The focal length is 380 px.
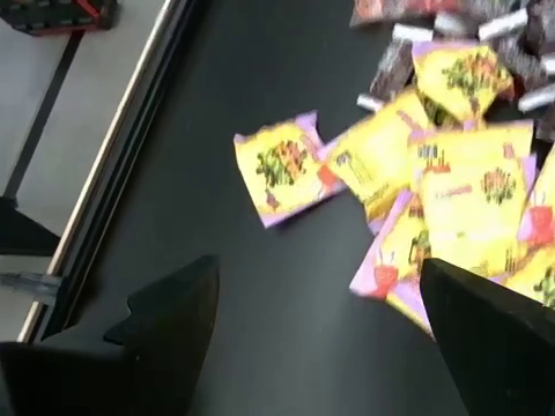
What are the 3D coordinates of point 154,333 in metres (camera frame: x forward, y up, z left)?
(0.066, -0.022, 0.022)

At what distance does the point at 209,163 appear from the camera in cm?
34.3

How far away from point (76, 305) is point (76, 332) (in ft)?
1.114

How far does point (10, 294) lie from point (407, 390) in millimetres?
1666

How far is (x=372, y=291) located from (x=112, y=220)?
254 millimetres

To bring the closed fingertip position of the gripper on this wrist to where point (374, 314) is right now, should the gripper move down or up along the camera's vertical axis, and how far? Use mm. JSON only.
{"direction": "down", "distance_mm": 58}

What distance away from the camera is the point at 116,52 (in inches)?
61.65

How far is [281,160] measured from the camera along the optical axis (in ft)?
0.965

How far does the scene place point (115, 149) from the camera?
0.360m

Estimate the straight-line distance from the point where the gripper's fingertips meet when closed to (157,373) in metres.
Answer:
0.055

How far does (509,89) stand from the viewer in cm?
25.8

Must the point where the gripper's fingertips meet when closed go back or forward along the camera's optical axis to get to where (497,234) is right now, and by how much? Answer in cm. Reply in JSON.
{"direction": "forward", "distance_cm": 12.6}

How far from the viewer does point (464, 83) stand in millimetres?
252

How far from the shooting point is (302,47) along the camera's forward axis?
338mm

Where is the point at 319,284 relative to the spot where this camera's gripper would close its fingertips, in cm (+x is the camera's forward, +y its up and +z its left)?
(17.9, -3.9, -1.9)

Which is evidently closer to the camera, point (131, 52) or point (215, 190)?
point (215, 190)

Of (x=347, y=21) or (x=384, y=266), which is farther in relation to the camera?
(x=347, y=21)

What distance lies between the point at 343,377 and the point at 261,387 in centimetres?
6.5

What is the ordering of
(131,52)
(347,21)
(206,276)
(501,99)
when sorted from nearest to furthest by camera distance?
(206,276) < (501,99) < (347,21) < (131,52)

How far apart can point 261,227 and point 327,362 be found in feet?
0.384

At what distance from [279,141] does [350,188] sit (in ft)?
0.223

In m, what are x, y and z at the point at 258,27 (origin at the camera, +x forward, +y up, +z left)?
(0.358, 0.173, 0.018)

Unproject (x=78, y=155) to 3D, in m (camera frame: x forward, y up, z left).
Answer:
(1.522, 0.211, 0.801)

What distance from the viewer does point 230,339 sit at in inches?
11.89

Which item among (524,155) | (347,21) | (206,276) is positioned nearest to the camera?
(206,276)

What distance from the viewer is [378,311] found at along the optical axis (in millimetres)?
270

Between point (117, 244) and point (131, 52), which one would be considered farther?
point (131, 52)
